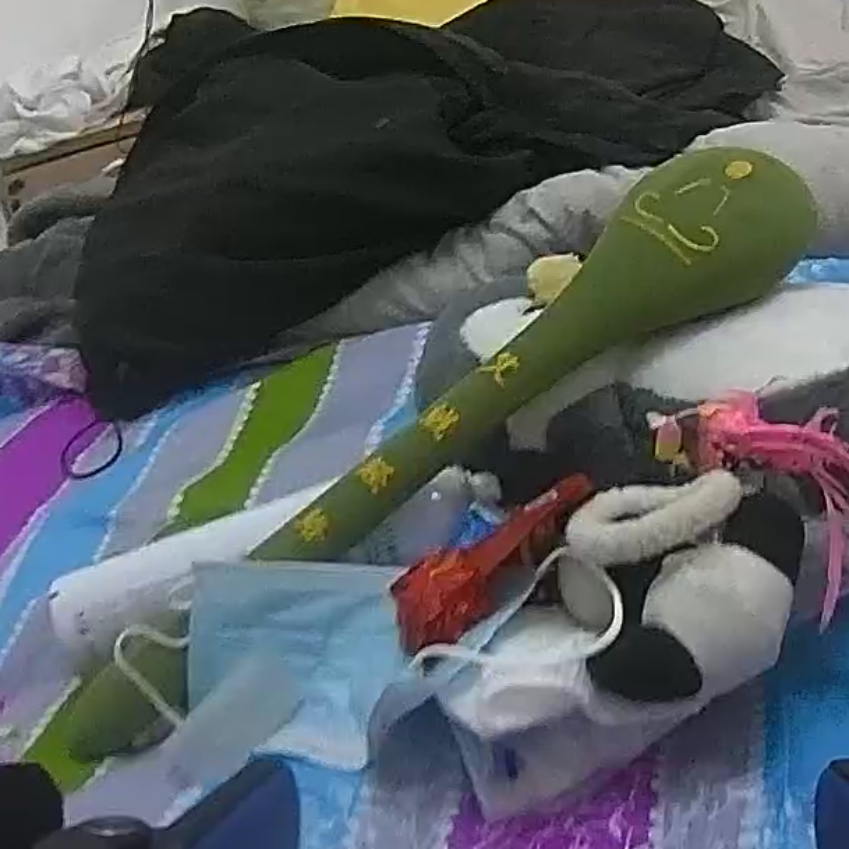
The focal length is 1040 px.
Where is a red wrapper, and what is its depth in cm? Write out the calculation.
Position in the image: (487, 573)
Endpoints: (400, 628), (591, 488)
Size in pixels = sqrt((591 - 400)^2 + (628 - 488)^2) = 237 px
True size: about 9.7 cm
Depth = focal length * true size / size in pixels = 1040 * 9.7 / 237 = 42.6 cm
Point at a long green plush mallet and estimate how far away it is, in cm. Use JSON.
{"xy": [612, 311], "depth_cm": 48.0}
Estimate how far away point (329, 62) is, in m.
0.75
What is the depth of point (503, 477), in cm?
52.2
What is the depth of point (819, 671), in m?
0.42
